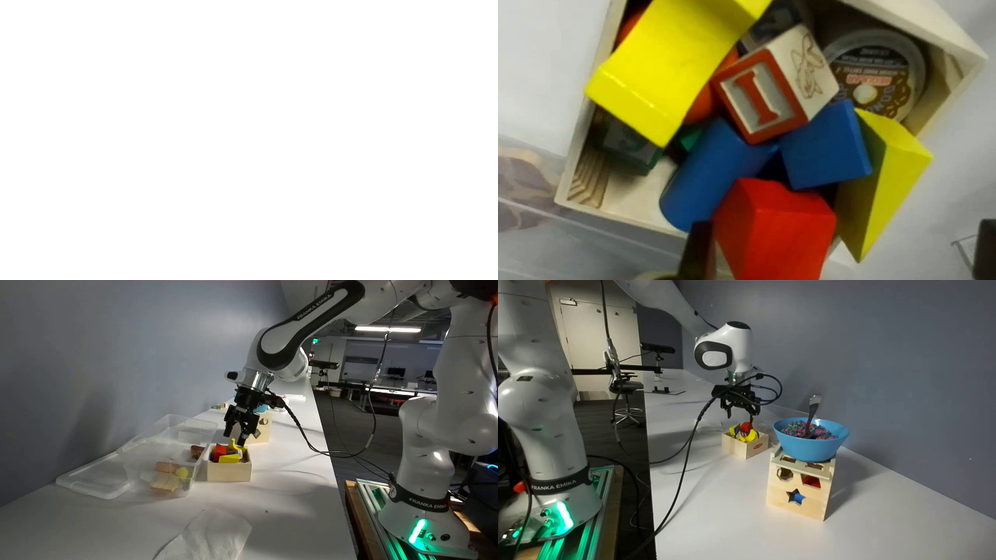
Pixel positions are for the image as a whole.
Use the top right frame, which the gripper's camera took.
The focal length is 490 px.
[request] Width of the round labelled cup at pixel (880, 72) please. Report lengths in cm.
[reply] Approx. 3.3 cm
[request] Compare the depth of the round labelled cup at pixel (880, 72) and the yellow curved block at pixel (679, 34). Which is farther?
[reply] The round labelled cup
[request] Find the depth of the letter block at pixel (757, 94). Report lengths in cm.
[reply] Approx. 17.5 cm
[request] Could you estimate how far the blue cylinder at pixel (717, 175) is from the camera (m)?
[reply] Approx. 0.204 m
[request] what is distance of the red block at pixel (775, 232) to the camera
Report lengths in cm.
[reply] Approx. 19.0 cm
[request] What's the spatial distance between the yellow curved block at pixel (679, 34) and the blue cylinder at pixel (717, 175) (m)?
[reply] Approx. 0.064 m
